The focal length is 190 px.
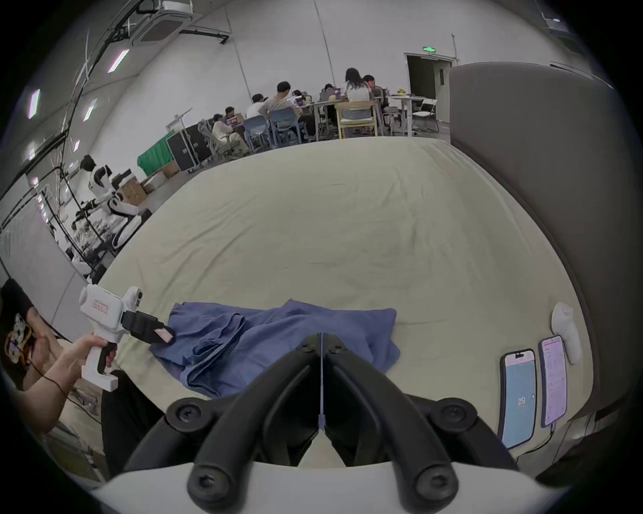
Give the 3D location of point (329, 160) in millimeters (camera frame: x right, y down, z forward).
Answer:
(37, -456, 820)

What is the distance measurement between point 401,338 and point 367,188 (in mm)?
461

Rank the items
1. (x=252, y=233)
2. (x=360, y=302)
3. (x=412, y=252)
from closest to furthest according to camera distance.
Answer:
1. (x=360, y=302)
2. (x=412, y=252)
3. (x=252, y=233)

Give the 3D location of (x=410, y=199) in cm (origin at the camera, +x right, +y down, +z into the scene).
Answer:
(25.2, -16.6, 49.0)

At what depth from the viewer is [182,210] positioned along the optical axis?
822 mm

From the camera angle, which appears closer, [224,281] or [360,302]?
[360,302]

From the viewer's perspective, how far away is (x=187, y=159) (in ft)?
12.809

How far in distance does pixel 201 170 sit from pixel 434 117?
5894mm

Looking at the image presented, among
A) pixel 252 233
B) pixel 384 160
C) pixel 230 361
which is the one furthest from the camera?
pixel 384 160

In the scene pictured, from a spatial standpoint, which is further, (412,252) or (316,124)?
(316,124)

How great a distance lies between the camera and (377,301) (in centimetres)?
30.5

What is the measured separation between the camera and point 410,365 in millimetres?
223

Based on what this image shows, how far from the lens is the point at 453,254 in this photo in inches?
13.20

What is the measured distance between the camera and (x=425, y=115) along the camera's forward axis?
9.327 feet

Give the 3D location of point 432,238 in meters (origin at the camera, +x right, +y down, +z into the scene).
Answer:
(0.246, -0.043, 0.375)

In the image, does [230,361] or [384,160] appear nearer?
[230,361]

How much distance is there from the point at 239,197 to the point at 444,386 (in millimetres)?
838

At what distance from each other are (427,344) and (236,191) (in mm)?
867

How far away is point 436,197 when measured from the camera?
47.9 cm

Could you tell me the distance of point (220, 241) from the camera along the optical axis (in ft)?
1.697

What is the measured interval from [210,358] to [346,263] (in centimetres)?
29.3

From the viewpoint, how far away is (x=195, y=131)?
12.282 ft

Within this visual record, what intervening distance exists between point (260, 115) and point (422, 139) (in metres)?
2.833
